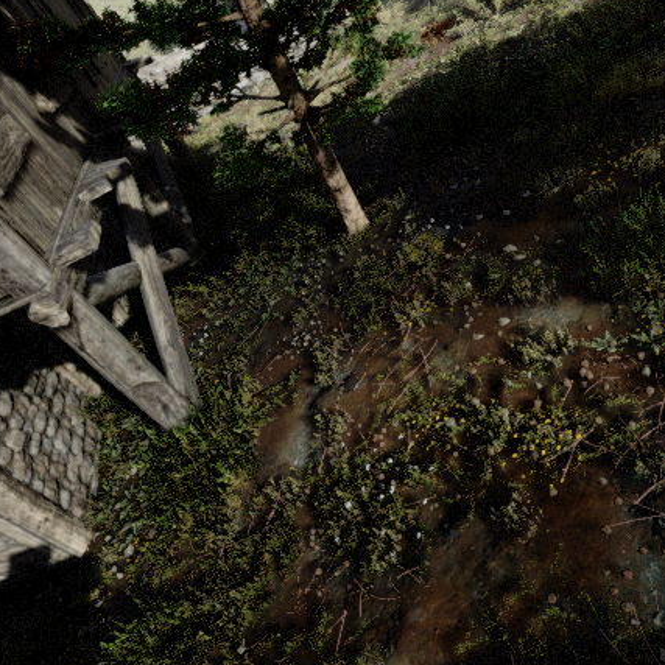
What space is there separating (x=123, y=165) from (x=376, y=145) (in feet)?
16.6

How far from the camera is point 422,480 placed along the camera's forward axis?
448cm

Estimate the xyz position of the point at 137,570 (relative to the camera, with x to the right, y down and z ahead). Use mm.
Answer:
(-2314, 2862, 5996)

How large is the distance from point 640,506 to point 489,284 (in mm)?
2759

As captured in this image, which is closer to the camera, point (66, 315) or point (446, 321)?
point (66, 315)

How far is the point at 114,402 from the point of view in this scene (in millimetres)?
8784

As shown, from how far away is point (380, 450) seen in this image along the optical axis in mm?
4982

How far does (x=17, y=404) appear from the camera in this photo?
6901mm

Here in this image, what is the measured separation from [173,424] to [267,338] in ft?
6.71

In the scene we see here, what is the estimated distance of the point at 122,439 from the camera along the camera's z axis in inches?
316

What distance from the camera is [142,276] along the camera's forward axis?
728 cm

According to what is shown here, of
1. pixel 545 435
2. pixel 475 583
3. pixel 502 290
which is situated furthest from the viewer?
pixel 502 290

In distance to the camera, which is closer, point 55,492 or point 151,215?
point 55,492

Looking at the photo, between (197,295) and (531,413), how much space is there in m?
7.38

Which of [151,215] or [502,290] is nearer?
[502,290]

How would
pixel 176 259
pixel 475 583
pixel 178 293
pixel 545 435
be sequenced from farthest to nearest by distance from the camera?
pixel 178 293 > pixel 176 259 > pixel 545 435 > pixel 475 583

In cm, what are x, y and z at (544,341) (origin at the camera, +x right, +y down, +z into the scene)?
(204, 9, 466)

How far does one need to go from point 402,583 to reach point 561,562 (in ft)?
4.12

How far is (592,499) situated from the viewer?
11.8 feet

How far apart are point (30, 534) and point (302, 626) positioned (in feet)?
13.0

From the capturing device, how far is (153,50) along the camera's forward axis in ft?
71.8

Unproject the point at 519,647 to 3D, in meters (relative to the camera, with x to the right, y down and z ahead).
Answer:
(1.23, 2.06, 3.10)

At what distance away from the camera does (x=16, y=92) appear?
6.16m
